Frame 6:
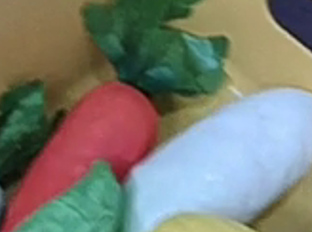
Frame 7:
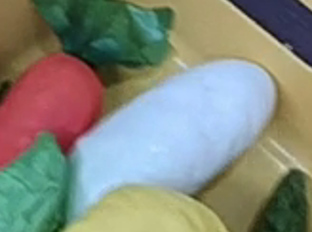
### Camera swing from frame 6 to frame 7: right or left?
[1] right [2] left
1

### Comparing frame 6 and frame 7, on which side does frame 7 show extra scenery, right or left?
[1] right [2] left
1

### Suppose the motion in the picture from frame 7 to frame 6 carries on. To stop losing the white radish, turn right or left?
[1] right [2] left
1

